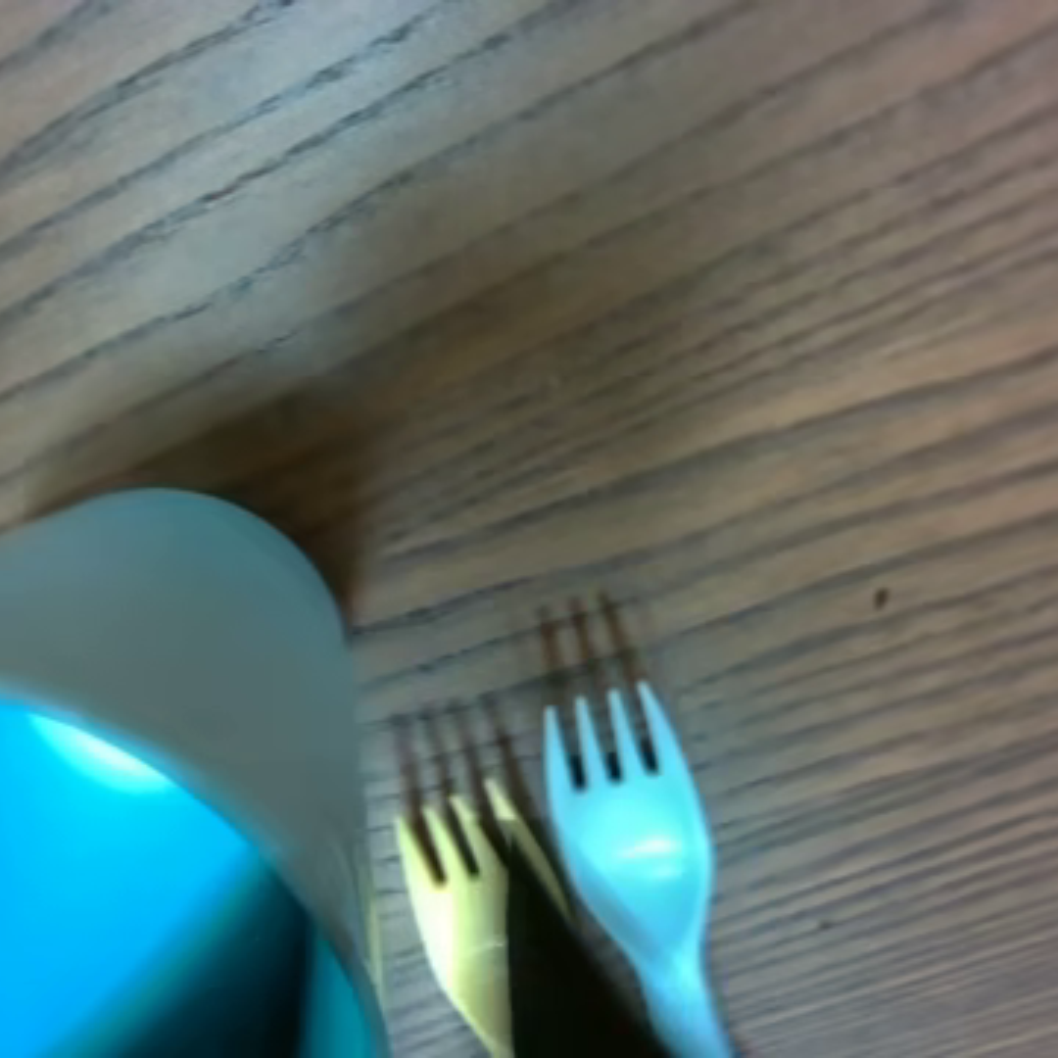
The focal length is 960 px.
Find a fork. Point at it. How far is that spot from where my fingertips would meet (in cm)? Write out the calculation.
Where the fingertips would meet: at (389, 875), depth ≈ 9.5 cm
Fork: at (630, 821), depth ≈ 15.9 cm
Forward = object depth - fingertip depth = 15.9 - 9.5 = 6.4 cm
Right of the fingertips ≈ 4.0 cm
Down from the fingertips ≈ 1.5 cm
Distance = sqrt(forward^2 + right^2 + down^2) = sqrt(6.4^2 + 4.0^2 + 1.5^2) = 7.7 cm
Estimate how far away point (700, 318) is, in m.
0.139
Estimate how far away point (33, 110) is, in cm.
13.2
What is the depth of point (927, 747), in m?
0.160
